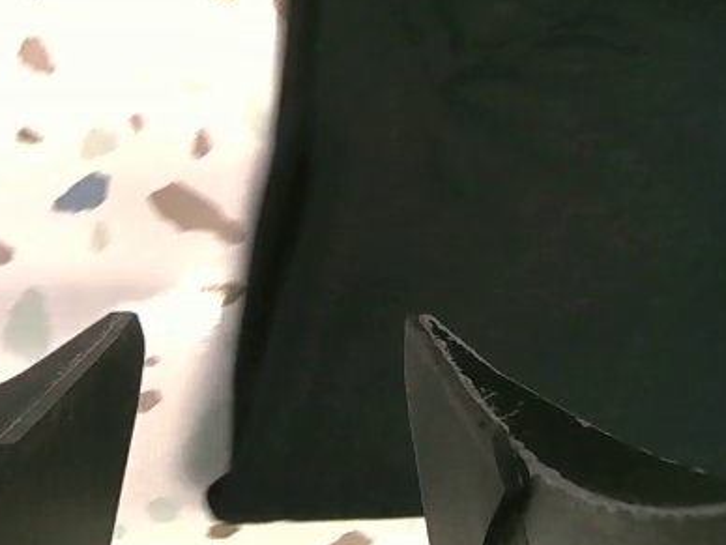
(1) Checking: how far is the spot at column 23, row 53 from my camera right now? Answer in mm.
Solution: 184 mm
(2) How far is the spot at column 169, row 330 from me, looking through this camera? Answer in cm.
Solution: 22.0 cm
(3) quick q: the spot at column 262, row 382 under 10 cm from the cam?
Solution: nope
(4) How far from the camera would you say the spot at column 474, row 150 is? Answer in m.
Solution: 0.245 m
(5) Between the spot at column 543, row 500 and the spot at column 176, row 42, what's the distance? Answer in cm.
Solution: 17.3 cm
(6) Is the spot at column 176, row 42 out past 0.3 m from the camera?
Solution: nope
